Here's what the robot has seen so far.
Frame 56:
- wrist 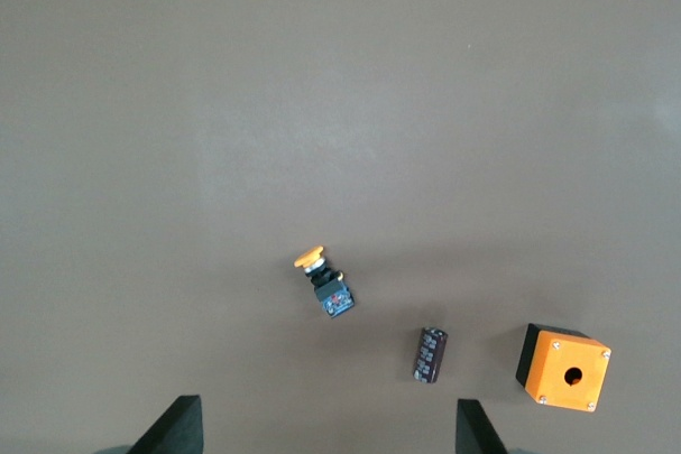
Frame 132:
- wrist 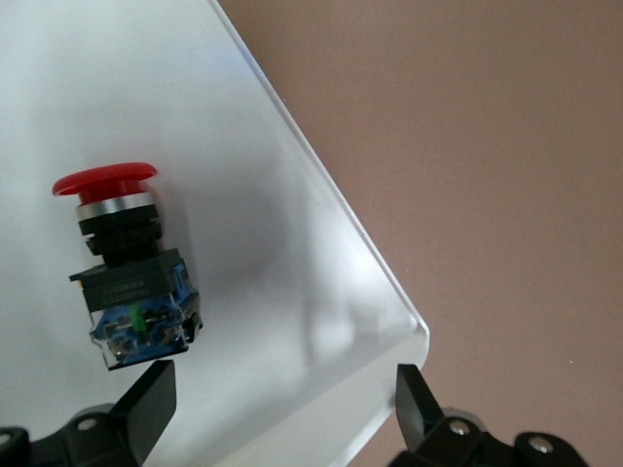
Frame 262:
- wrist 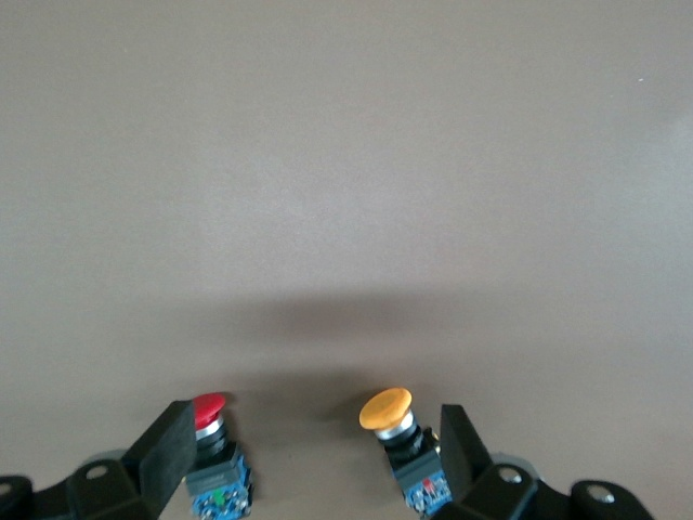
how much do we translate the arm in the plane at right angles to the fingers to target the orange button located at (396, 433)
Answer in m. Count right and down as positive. (+0.043, +0.064)
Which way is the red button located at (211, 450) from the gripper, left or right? left
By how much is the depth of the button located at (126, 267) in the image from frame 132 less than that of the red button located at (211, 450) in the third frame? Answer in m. 0.120
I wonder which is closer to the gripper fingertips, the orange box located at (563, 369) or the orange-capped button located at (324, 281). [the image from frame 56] orange-capped button
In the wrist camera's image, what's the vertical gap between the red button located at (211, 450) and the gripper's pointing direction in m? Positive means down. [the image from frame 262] +0.072
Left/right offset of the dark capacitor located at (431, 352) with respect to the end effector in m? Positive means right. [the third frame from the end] +0.097
